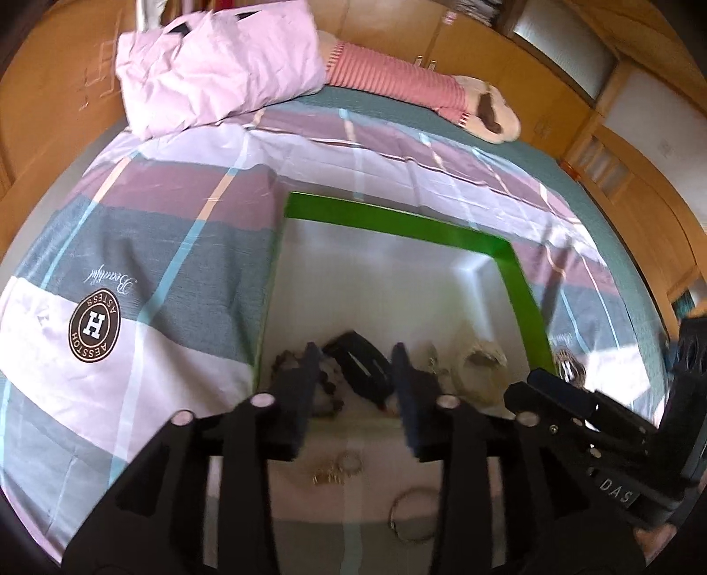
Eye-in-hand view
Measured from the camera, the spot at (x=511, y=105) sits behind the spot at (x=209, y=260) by 28.2 inches.
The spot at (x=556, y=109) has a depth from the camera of 37.2 inches.
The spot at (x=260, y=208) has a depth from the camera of 12.8 inches.
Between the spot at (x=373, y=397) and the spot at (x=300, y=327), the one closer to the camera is the spot at (x=373, y=397).
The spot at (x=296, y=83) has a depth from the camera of 20.9 inches.
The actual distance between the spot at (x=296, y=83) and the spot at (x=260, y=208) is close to 17.5 inches.
